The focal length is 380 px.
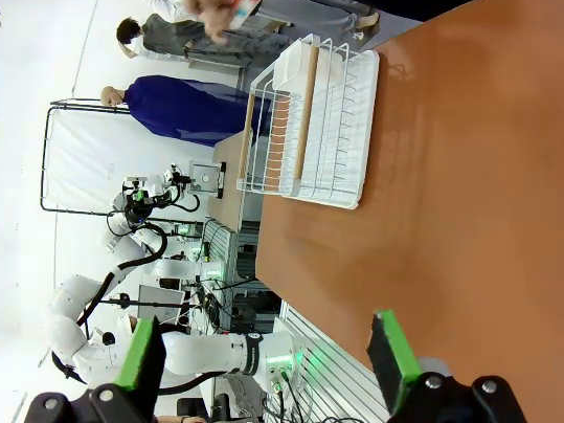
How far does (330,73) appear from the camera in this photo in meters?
0.84

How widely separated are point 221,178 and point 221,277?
657 millimetres

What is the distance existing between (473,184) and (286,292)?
2.362 ft

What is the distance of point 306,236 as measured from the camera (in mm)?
990

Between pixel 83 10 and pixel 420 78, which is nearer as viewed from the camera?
pixel 420 78

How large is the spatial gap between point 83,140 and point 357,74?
9.046 feet

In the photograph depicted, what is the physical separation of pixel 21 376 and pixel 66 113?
2.28 meters

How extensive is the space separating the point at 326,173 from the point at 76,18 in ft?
10.26

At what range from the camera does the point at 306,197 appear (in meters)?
0.98

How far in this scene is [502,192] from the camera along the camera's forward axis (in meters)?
0.41

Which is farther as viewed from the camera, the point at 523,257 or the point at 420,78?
the point at 420,78

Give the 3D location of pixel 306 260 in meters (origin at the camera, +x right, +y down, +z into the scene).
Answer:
(0.062, 0.125, 0.973)

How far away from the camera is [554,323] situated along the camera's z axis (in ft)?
1.05

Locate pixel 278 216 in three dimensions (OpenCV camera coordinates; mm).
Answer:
(-10, 15, 1222)

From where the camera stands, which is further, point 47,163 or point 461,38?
point 47,163

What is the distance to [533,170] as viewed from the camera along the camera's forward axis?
0.37 m

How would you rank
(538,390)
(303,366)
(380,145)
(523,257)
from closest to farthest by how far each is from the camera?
(538,390), (523,257), (380,145), (303,366)

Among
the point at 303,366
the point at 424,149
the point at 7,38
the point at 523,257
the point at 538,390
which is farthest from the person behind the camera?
the point at 7,38

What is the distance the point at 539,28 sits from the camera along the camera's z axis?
0.35 m

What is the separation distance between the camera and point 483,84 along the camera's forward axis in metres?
0.45

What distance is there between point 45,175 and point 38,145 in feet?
0.90

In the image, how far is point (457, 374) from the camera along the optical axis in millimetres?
439

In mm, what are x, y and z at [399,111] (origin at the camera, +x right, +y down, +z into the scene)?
(208, -179, 638)
